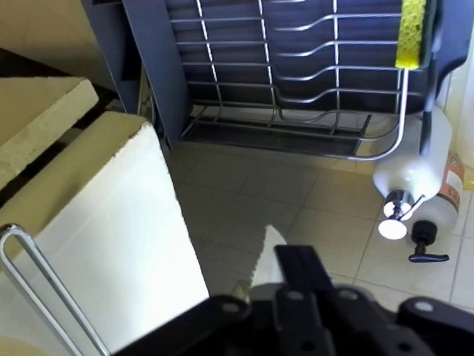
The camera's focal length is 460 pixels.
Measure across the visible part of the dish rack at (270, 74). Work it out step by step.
Physical size: about 38.0 cm
Opposite edges: (114, 80), (441, 80)
Size in pixels = 441 - 114 = 327 px
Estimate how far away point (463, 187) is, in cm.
64.4
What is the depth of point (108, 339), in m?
0.335
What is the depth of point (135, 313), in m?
0.364
